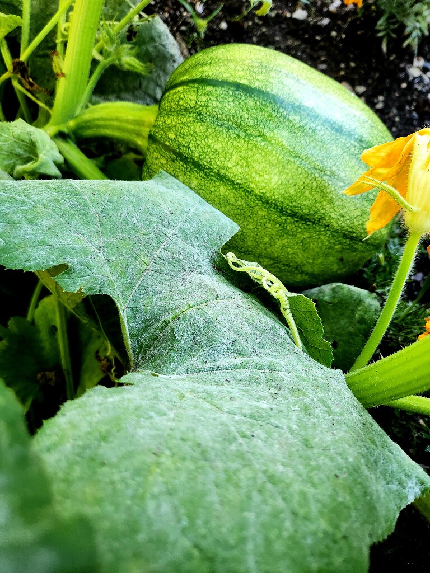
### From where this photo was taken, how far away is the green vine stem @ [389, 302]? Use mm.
591 mm

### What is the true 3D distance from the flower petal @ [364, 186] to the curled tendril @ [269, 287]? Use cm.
12.5 cm

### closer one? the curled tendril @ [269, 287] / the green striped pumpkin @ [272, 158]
the curled tendril

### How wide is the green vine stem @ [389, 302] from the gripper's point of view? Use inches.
0.4 in

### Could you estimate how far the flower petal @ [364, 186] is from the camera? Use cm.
62.5 cm

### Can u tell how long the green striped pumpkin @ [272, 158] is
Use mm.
273 mm

